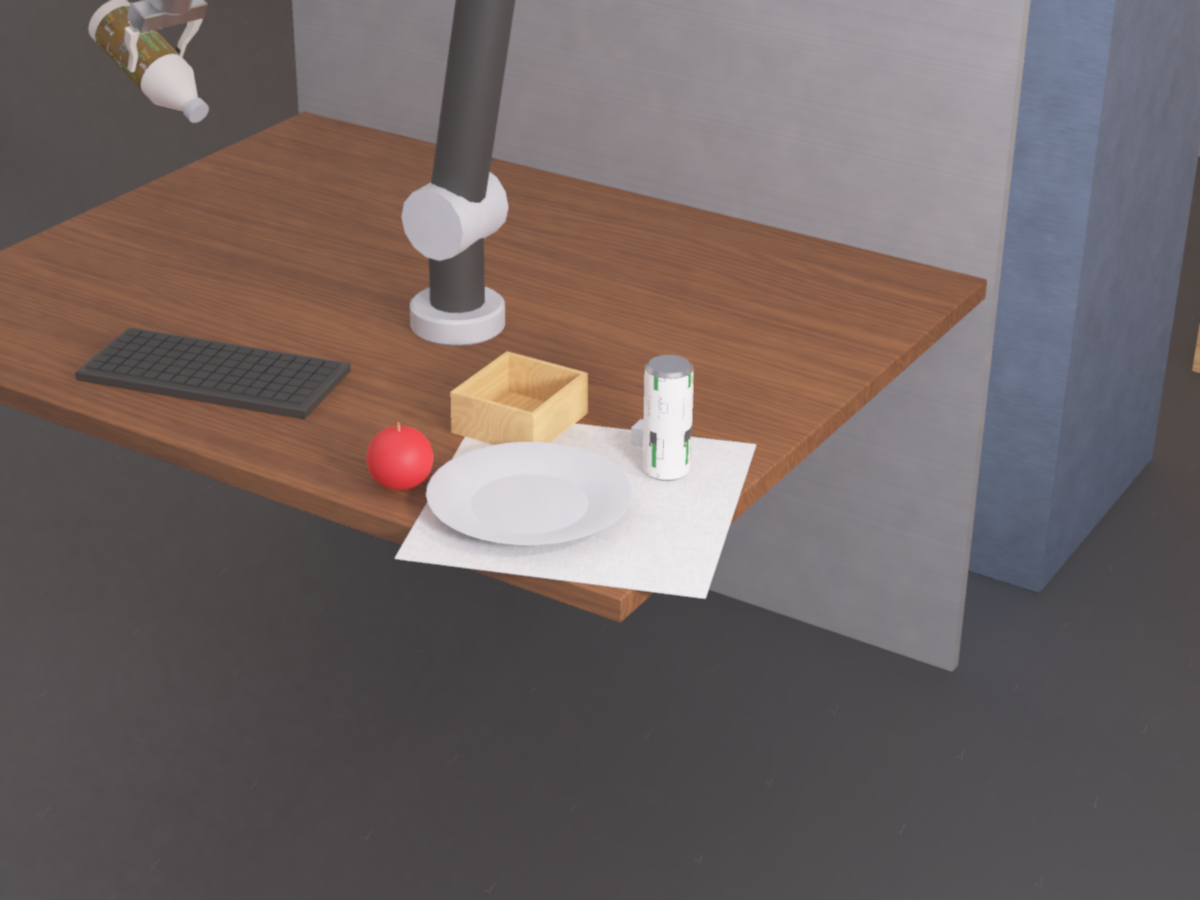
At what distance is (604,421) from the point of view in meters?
2.54

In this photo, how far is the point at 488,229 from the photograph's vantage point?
8.783ft

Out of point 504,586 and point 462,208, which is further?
point 504,586

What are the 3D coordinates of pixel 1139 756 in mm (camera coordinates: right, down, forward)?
(749, 425, 3023)

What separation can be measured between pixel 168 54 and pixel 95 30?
116 millimetres

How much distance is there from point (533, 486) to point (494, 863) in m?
0.65

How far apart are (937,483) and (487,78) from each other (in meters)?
0.94

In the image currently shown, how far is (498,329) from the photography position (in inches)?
107.32

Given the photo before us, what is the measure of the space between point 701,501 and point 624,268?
24.49 inches

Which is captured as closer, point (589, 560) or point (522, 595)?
point (589, 560)

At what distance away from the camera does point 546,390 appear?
2563mm

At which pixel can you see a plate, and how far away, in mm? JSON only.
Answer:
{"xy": [529, 493], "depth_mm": 2380}

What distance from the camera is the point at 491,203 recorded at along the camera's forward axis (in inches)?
104.95

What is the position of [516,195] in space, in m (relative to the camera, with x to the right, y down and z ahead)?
(-0.120, -0.366, 3.136)

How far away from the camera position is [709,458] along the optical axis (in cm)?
246.1

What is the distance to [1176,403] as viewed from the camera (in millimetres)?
3951

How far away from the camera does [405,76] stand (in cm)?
329.1

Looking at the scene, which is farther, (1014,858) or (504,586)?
(504,586)

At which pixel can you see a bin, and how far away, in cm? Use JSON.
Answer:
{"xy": [519, 401], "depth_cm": 257.1}
